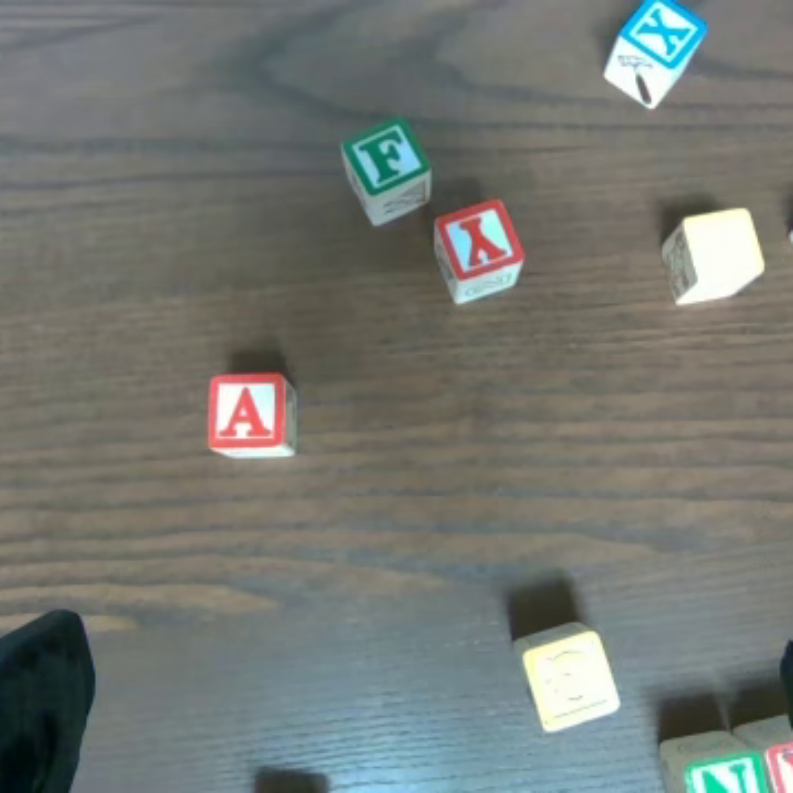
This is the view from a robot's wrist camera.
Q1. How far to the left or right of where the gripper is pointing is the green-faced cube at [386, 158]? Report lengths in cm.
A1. 1.9 cm left

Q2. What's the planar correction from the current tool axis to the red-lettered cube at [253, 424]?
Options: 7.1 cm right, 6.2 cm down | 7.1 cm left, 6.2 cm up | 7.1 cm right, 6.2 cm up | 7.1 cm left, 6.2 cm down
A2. 7.1 cm left, 6.2 cm down

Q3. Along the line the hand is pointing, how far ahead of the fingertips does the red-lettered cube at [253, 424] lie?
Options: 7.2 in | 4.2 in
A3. 7.2 in

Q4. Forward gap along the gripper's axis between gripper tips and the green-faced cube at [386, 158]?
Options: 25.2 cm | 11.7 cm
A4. 25.2 cm

